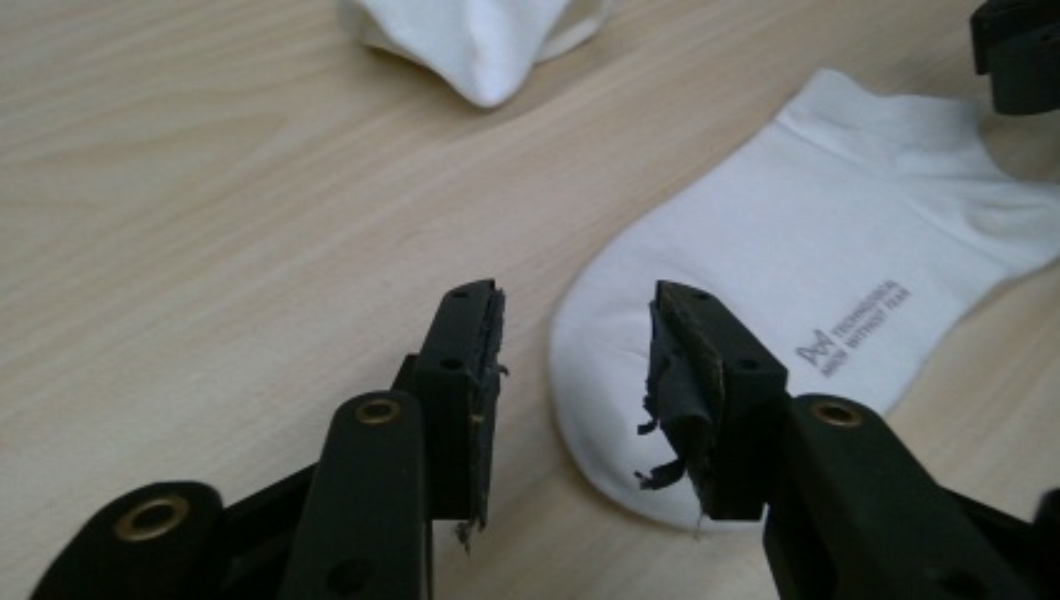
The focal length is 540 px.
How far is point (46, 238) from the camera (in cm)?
14.0
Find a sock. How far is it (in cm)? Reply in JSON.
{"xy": [858, 223], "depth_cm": 17.2}
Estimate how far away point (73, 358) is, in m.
0.126
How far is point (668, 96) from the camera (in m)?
0.191
